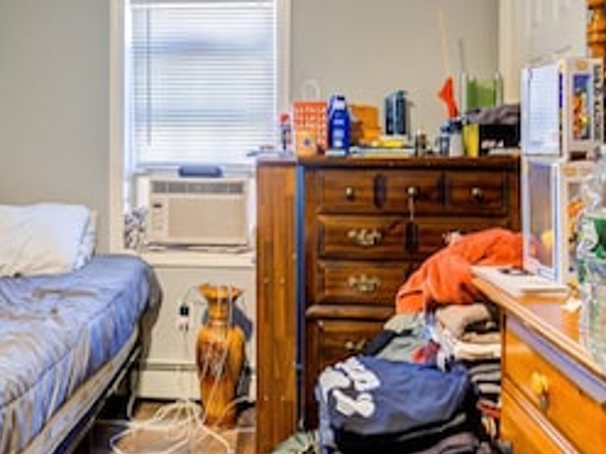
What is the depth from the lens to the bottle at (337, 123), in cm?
248.0
